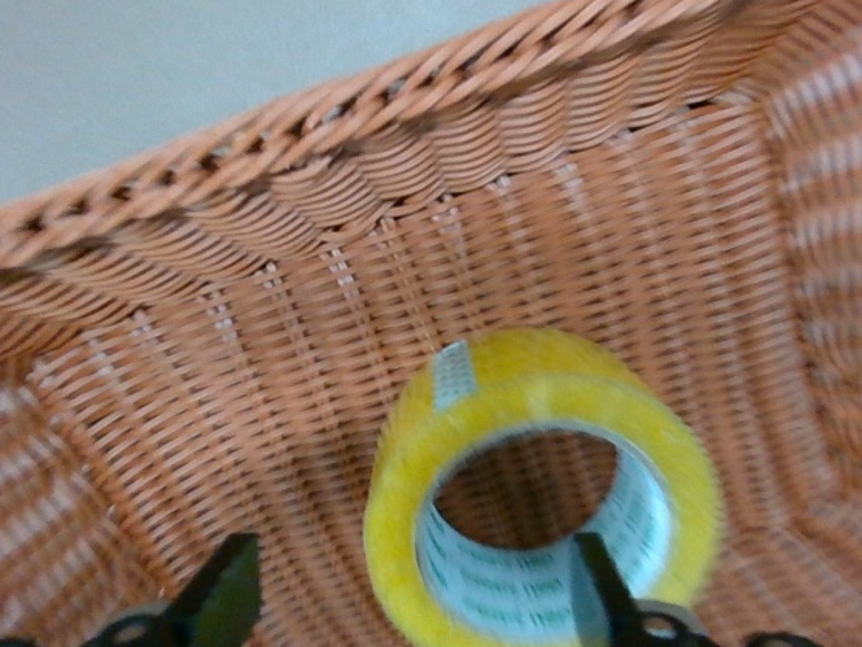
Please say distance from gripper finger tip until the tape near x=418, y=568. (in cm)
1.9
